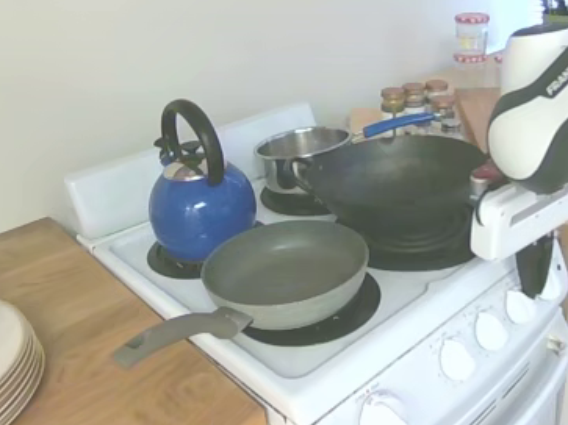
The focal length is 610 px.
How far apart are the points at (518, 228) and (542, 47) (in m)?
0.210
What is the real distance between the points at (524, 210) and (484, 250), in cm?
6.8
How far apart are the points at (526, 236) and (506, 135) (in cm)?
20.6
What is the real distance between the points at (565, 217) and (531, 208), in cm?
7.2
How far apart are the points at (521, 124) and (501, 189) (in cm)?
16.0
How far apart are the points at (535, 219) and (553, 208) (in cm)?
3.2
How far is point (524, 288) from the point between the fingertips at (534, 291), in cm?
1.3
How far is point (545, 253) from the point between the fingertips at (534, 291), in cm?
6.1
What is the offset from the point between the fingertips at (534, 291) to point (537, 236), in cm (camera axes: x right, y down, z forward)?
-1.8, -7.9, -6.2
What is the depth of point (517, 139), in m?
0.554
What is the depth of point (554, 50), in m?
0.626
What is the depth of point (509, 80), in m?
0.665
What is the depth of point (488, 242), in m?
0.689
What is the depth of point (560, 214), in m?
0.748
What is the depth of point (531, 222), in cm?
71.7
